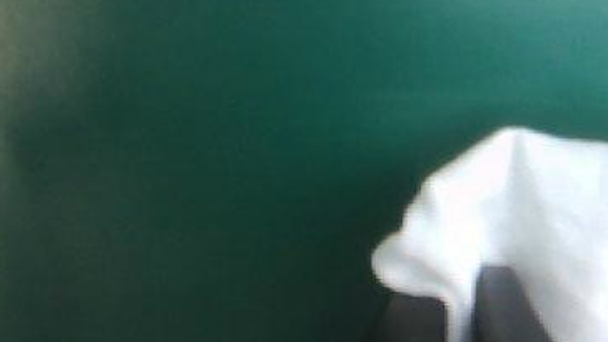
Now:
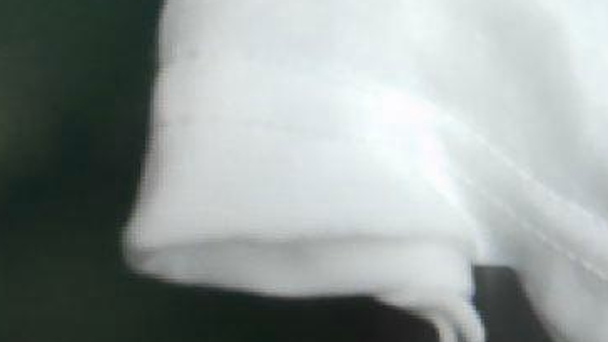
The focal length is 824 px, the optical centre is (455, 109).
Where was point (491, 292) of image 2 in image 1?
on the gripper
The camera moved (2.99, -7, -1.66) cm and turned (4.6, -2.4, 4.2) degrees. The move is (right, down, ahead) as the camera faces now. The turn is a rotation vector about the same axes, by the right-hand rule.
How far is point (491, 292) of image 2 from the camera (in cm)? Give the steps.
Match in image 1: it moves with the camera, so can't triangulate
Depth by eye ≈ 10.6 cm
